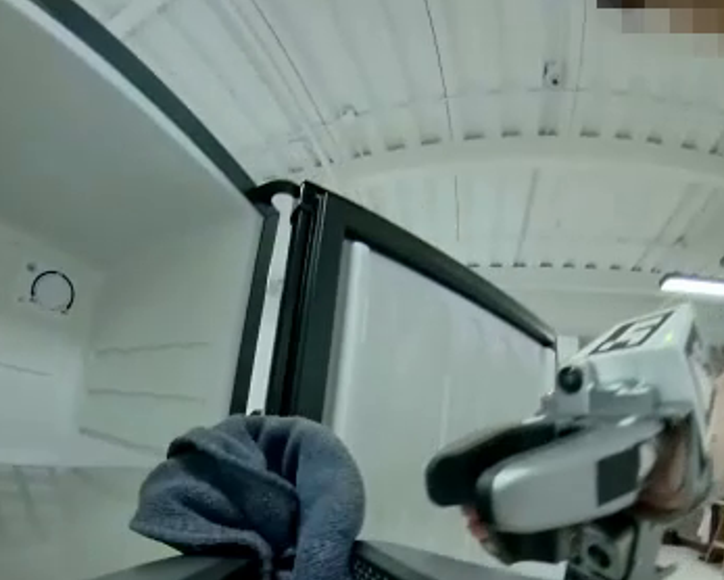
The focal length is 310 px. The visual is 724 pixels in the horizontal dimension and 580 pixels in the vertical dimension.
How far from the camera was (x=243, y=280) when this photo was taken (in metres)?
0.22

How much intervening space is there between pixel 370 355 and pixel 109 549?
273mm

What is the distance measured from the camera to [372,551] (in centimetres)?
7.9

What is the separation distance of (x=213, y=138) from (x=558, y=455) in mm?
262

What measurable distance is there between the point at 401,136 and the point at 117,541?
2.35 meters

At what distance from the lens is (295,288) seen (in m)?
0.21

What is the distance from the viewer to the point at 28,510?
5.59 inches

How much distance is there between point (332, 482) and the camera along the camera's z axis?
3.45 inches

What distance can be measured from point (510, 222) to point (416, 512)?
2883mm

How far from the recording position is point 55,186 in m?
0.18

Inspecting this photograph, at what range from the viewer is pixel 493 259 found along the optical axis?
3.23 metres

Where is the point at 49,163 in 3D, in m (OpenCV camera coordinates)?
(-0.208, -0.108, 0.161)

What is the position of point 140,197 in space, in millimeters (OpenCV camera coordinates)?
(-161, -80, 208)

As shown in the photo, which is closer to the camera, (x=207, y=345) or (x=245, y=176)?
(x=207, y=345)

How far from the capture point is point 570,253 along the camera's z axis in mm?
2925

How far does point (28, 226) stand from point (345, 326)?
30.8cm

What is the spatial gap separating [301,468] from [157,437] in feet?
0.54

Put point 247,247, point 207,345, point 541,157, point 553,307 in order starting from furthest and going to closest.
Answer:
1. point 553,307
2. point 541,157
3. point 247,247
4. point 207,345

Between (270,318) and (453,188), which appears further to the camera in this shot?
(453,188)

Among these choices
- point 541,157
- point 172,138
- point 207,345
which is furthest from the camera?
point 541,157

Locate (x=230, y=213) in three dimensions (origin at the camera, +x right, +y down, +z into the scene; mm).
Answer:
(-98, -63, 237)

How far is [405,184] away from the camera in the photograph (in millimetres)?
2487

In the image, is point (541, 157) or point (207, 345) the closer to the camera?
point (207, 345)
